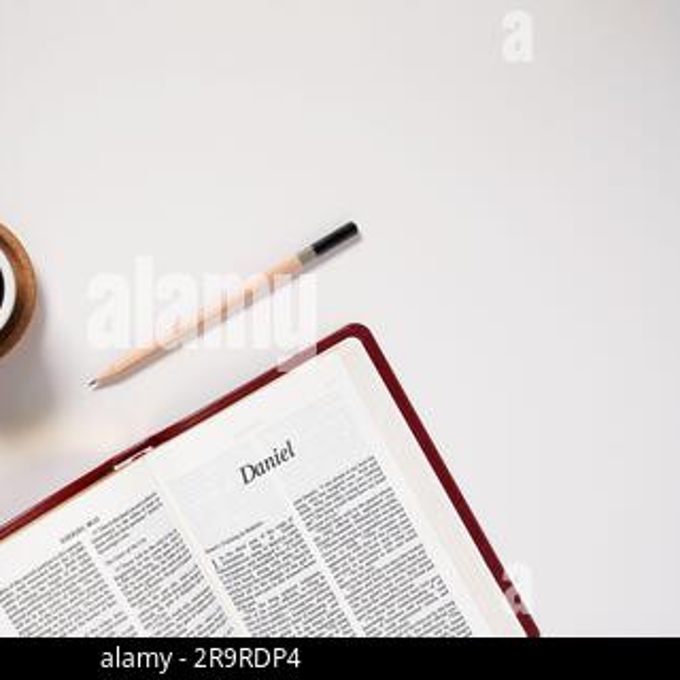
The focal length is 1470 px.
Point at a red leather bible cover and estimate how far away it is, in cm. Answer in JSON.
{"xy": [207, 413], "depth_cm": 81.5}
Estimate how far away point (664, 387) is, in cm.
87.8
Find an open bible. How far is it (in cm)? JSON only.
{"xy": [247, 525], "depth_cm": 82.5}
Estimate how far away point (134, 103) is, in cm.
84.0
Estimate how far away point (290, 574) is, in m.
0.833
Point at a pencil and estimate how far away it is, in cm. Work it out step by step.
Pixel: (226, 304)
Edge pixels: (90, 385), (355, 226)
Size in the image = √((355 - 90)² + (385 - 226)²) = 309 px
Real size ≈ 17.7 cm
Depth = focal length · real size / size in the image = 1470 · 17.7 / 309 = 84.2 cm
